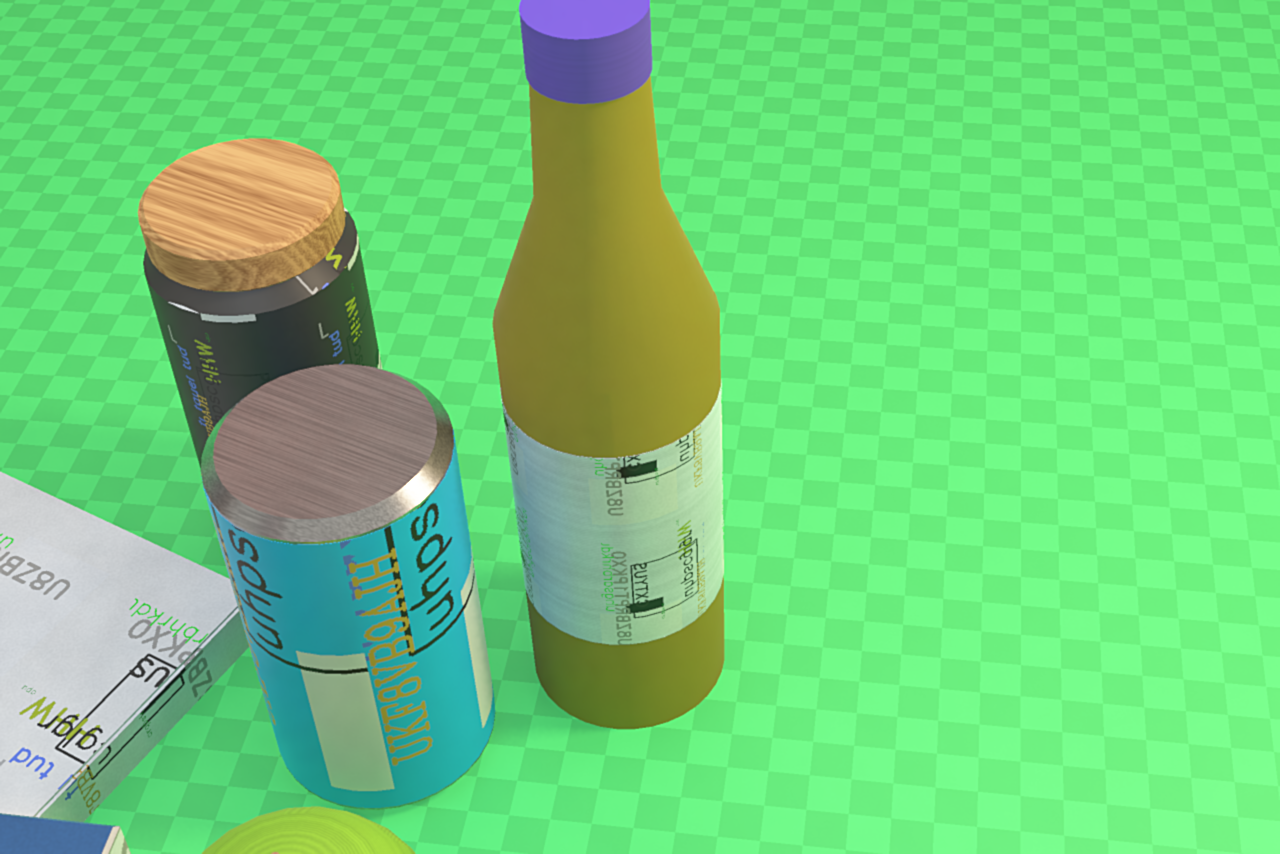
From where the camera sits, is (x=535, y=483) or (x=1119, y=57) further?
(x=1119, y=57)

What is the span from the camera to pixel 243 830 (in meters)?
0.465

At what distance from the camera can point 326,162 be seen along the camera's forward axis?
54.3cm

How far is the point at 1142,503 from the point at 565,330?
0.821 ft

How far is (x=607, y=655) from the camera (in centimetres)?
53.6

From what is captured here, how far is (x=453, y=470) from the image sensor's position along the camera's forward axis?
482 mm

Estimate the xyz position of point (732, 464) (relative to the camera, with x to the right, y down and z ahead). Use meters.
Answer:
(0.032, 0.013, 0.640)

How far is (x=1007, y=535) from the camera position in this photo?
611 mm

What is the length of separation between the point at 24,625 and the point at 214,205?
151mm

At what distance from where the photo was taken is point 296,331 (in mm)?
533

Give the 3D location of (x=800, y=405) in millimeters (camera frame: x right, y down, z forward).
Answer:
(57, -8, 661)

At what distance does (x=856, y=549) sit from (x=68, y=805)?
0.257 metres

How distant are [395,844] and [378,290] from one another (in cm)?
29.9

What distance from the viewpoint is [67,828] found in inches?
13.72

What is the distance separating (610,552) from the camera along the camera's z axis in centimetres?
50.5

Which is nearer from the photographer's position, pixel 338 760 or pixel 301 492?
pixel 301 492

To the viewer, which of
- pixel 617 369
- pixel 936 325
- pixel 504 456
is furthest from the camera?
pixel 936 325
